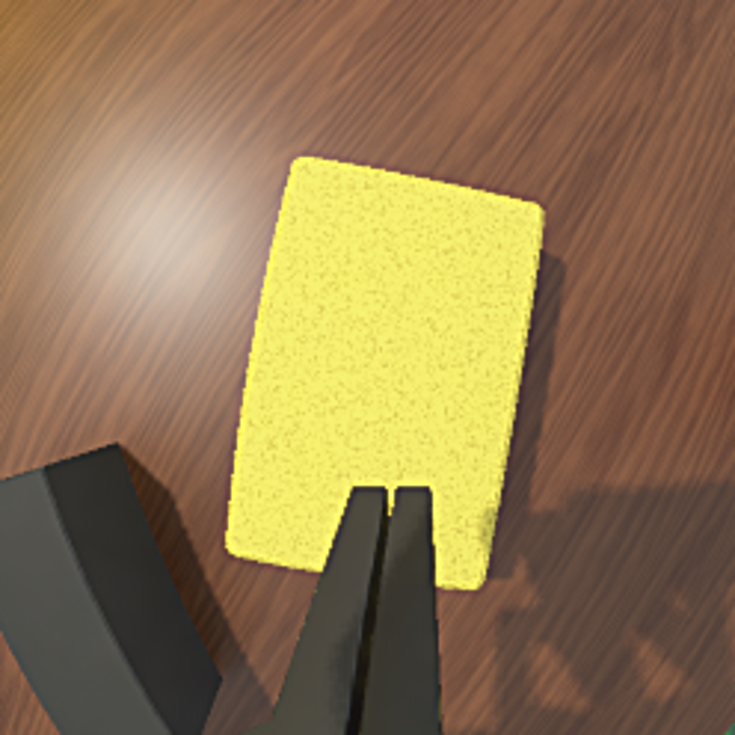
Is the box @ column 90, row 606 farther from the camera than point column 146, row 111? Yes or no?
No
Would you say point column 131, row 392 or the sponge @ column 383, row 363 is farther from the camera?
Point column 131, row 392
what depth is point column 99, row 226 at
Around 6.8 in
How far is point column 200, row 469 from me, looking through this camera?
Around 6.9 in
Along the viewing direction, how far away is point column 665, row 84?
Around 6.8 in
Give me the range from the camera to point column 203, row 182.
Around 6.8 in
